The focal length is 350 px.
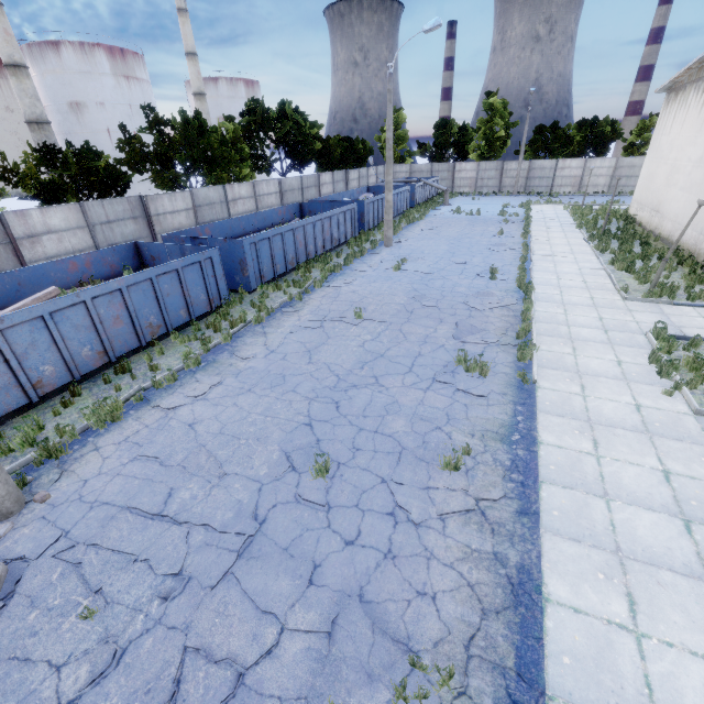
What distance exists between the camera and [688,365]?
8641 mm

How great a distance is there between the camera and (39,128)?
3747 cm

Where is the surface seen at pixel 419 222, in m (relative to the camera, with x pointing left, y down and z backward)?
(-5.54, -10.58, -28.81)

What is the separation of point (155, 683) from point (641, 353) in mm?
12143

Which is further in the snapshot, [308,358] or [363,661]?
[308,358]

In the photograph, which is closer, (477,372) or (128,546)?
(128,546)

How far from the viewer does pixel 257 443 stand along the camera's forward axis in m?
7.02

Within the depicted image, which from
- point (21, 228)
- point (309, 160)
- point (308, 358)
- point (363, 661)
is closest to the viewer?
point (363, 661)

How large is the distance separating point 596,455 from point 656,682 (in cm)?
345

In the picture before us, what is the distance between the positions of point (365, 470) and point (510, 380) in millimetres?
4612

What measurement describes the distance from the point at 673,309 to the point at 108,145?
5765cm

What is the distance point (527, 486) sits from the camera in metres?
5.98

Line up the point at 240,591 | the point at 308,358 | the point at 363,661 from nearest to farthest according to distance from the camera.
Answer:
the point at 363,661 < the point at 240,591 < the point at 308,358

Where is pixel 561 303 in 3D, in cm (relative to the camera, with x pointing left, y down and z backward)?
(-770, -180, -1294)

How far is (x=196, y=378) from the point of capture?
30.7 ft

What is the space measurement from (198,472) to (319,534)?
2.68 meters

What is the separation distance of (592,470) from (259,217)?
20.4 m

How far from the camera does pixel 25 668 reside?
4.07m

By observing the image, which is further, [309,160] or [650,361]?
[309,160]

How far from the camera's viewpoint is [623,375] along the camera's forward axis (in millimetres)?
8742

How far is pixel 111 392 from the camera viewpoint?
29.4ft

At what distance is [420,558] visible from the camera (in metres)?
5.00

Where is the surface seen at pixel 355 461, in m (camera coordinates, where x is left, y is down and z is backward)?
(-0.07, 2.06, -6.62)
